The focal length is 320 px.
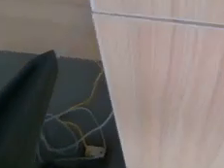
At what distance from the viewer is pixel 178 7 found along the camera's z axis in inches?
13.67

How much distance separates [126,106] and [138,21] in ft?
0.79

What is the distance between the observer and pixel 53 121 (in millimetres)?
1301

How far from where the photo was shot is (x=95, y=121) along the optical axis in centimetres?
128.1

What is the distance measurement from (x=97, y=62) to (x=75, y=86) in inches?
5.60

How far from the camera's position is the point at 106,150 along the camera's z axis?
48.03 inches

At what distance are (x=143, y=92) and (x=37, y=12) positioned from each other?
2.641ft

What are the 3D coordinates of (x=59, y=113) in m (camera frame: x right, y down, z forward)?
(-0.203, 0.115, 1.317)

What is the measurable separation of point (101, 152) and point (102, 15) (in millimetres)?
899

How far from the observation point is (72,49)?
53.99 inches

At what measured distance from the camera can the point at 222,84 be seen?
1.548ft

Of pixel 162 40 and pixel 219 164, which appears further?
pixel 219 164

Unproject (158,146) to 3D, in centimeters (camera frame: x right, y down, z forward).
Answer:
(11.1, 14.7, 74.8)

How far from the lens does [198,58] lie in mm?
425

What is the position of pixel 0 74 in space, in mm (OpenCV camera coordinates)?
(-468, -43, 1440)

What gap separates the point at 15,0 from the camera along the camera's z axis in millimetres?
1184

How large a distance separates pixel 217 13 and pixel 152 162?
0.60m

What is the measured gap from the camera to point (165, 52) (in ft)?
1.39

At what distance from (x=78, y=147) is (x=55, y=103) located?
0.687 ft
